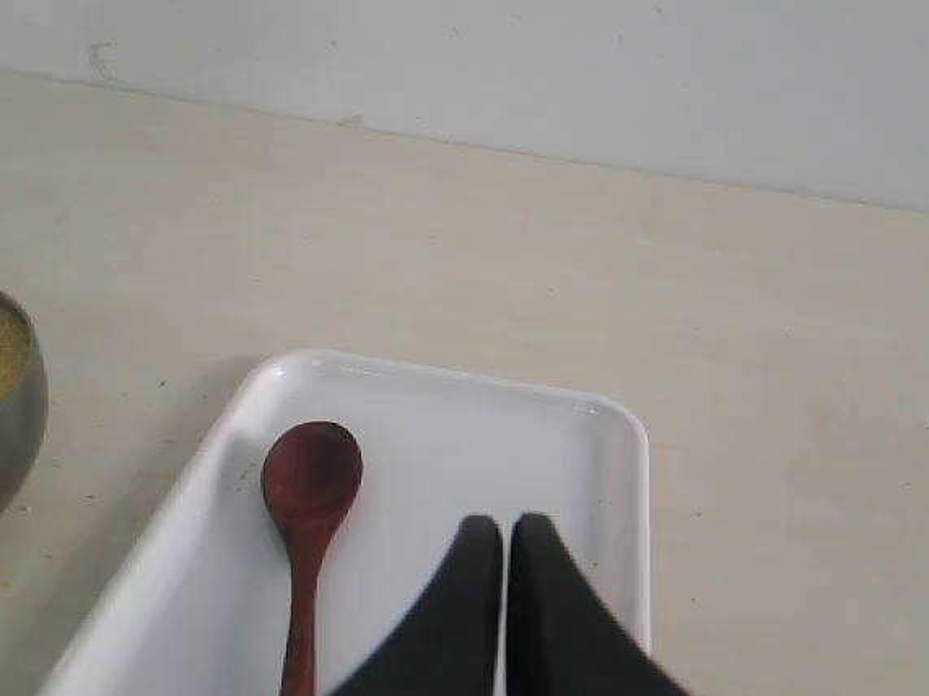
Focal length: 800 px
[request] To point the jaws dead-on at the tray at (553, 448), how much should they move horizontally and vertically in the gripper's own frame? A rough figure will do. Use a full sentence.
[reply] The sideways and vertical offset from the gripper's axis to the tray at (553, 448) is 0.02 m right and 0.10 m down.
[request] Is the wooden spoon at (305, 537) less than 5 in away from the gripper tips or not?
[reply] No
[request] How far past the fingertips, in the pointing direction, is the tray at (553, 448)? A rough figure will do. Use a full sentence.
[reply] Moving straight along its axis, the tool tip reaches the level of the tray at (553, 448) after 0.25 m.
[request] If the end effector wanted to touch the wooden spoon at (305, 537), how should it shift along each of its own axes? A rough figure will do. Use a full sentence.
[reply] Using the gripper's own axes, the move from the fingertips to the wooden spoon at (305, 537) is 0.08 m left, 0.11 m down and 0.17 m forward.
